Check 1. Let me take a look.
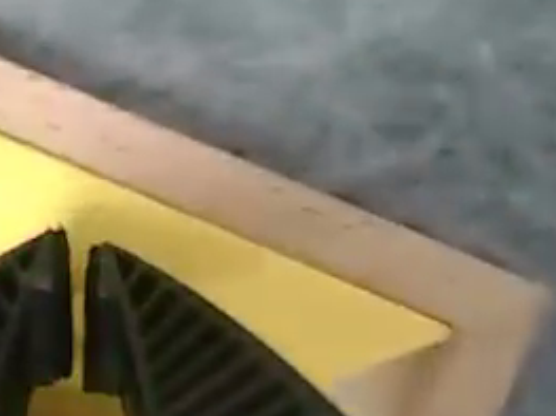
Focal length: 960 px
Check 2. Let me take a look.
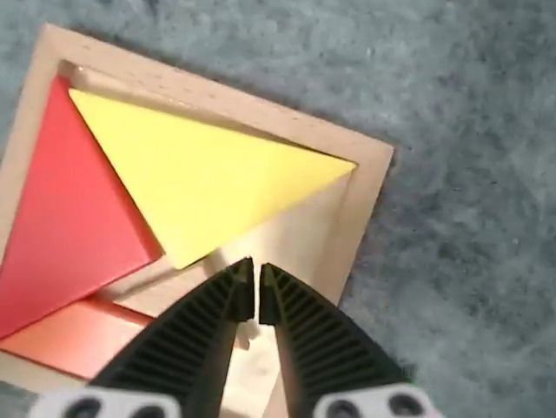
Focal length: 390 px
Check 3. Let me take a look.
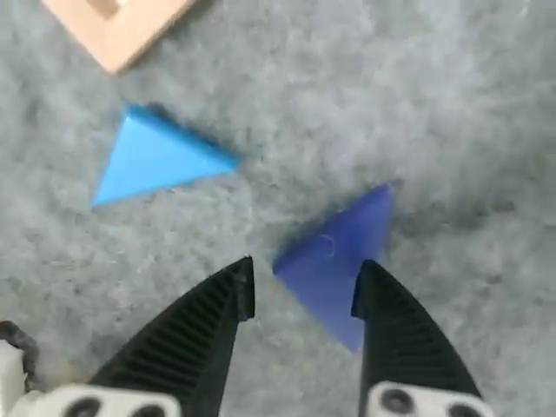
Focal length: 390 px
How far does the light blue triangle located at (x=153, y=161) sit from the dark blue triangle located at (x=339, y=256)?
6.6 centimetres
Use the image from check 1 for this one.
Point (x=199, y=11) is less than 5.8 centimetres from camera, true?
Nope
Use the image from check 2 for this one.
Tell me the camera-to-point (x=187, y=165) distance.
12.9 centimetres
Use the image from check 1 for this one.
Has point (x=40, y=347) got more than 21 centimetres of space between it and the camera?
Nope
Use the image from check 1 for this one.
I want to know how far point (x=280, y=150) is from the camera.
13.8 centimetres
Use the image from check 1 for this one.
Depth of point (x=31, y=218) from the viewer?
12.6 centimetres
